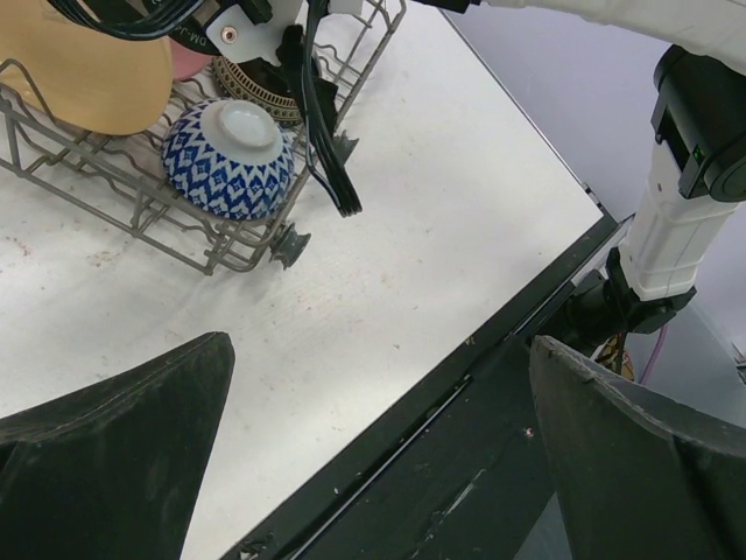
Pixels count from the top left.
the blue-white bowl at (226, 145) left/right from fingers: 13.5 centimeters to the left
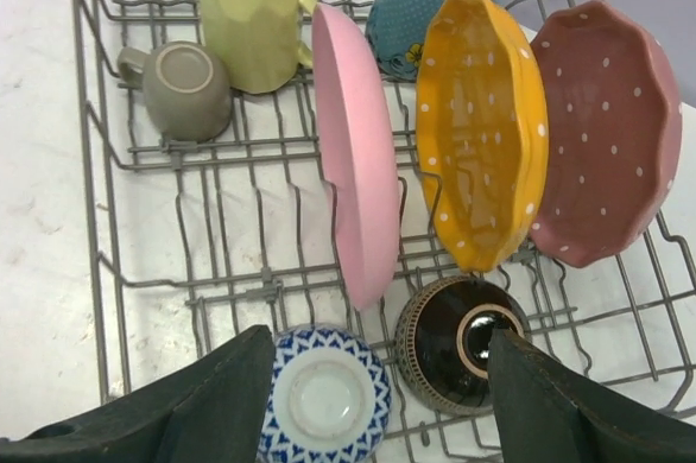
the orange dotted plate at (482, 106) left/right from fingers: 6.9 centimeters to the right
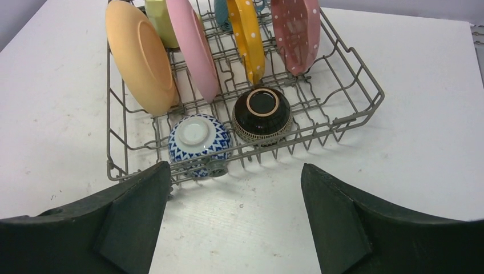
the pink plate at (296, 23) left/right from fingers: 10.6 centimeters to the right
